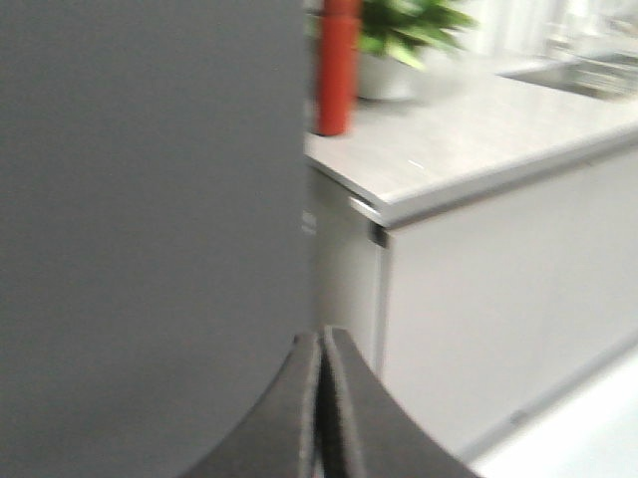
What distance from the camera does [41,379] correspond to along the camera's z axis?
1.550ft

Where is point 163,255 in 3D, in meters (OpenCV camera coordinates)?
(-0.160, 0.027, 0.493)

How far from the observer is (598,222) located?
112.7cm

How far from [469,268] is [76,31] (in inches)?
29.37

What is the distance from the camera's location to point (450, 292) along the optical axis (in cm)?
91.3

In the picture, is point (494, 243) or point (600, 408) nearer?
point (494, 243)

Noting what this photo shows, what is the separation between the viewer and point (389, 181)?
2.496 ft

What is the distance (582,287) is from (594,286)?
5.8 centimetres

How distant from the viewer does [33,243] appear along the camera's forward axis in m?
0.421

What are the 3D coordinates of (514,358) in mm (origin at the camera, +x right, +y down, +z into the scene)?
(461, 313, 1181)

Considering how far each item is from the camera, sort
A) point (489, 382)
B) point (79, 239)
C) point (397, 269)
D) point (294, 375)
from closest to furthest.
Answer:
point (294, 375), point (79, 239), point (397, 269), point (489, 382)

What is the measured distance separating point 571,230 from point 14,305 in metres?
1.041

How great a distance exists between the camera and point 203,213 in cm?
49.8

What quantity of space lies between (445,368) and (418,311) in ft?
0.705

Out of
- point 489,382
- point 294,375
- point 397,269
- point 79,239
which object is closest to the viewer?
point 294,375

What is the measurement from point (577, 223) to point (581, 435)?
2.070 feet

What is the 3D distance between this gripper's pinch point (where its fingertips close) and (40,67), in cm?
36.4

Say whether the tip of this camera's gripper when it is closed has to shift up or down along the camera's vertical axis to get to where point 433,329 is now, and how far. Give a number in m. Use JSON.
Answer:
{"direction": "down", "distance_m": 0.159}

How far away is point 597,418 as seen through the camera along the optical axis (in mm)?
1362

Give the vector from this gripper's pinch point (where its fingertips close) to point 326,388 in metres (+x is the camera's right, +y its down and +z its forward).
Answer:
(0.000, -0.001, -0.022)

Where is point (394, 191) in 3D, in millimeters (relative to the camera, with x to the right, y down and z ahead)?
(107, -55, 730)

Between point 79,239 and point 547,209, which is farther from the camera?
point 547,209

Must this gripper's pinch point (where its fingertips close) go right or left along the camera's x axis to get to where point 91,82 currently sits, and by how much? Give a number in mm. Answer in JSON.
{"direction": "left", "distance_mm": 186}

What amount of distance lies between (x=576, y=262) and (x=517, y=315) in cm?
20.0

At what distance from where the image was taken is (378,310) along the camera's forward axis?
829mm

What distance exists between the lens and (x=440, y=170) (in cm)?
79.2

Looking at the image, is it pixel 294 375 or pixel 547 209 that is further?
pixel 547 209
